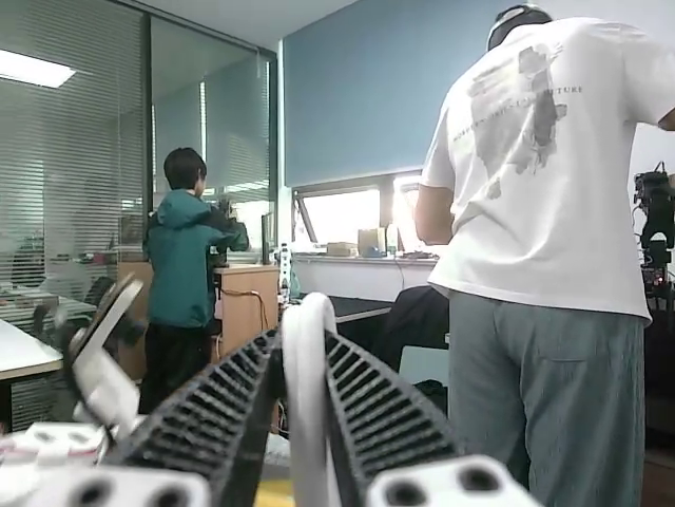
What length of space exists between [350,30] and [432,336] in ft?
6.44

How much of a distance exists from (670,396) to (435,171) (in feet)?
2.62

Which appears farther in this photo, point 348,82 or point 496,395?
point 348,82

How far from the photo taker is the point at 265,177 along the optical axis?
3270mm

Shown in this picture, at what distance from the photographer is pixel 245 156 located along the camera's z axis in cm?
319.1

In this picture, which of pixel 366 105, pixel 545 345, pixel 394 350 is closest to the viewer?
pixel 545 345

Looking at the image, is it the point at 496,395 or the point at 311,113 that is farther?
the point at 311,113

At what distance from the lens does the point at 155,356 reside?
1.91 metres

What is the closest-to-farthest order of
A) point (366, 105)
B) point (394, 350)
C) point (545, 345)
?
point (545, 345) < point (394, 350) < point (366, 105)

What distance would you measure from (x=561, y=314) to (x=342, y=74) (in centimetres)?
251.9

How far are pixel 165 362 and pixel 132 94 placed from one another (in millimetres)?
1619

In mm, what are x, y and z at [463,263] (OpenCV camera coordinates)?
(239, 28, 861)

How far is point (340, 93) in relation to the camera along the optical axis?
2.95 meters

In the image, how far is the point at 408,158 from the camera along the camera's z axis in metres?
2.56

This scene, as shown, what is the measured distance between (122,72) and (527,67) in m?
2.51

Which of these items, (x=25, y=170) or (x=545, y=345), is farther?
(x=25, y=170)

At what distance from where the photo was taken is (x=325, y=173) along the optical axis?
3.00 meters

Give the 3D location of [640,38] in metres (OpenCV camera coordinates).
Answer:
(0.459, -0.310, 0.706)

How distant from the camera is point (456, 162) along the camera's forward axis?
35.85 inches

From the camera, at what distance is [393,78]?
8.719 ft

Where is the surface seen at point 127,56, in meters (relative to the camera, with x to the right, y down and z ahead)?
(-1.147, -1.078, 2.703)

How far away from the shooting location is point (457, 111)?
0.91 meters

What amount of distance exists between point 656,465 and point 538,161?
0.84 m
